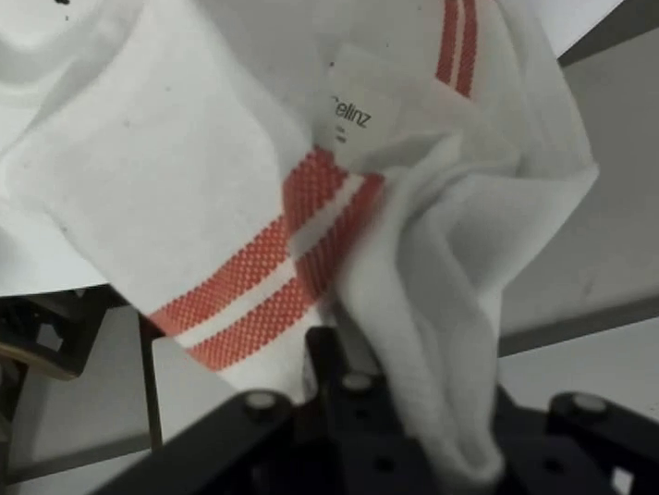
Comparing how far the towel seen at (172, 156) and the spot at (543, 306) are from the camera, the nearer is the towel seen at (172, 156).
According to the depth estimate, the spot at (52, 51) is 310 mm from the camera.
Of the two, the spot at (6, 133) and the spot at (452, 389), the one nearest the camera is the spot at (452, 389).
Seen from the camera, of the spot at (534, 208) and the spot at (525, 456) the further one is the spot at (534, 208).
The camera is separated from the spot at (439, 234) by 148 mm.
